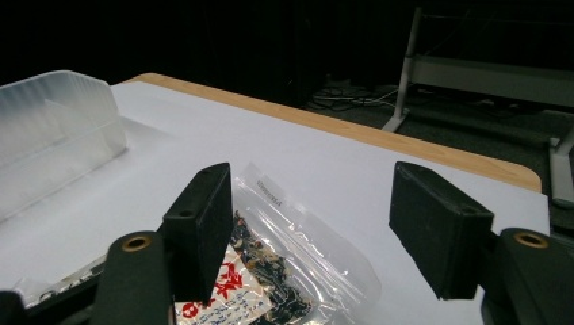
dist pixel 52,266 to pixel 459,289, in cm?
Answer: 32.8 centimeters
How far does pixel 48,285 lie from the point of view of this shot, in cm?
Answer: 24.6 centimeters
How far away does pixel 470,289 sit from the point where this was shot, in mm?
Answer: 71 millimeters
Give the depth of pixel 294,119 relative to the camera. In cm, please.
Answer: 48.6 centimeters
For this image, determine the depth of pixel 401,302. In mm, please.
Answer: 225 millimeters
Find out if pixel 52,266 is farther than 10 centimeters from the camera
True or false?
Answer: true
